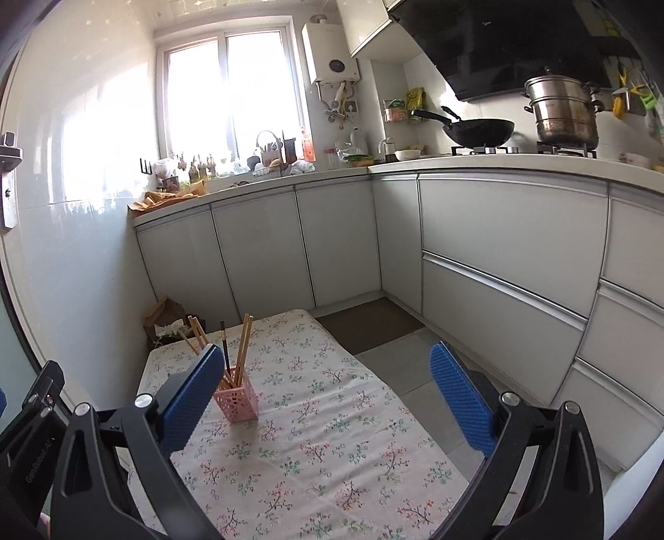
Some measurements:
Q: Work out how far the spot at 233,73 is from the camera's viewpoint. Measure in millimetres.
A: 1365
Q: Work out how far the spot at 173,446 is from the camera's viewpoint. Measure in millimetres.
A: 61
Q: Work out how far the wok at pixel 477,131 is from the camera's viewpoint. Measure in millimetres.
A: 735
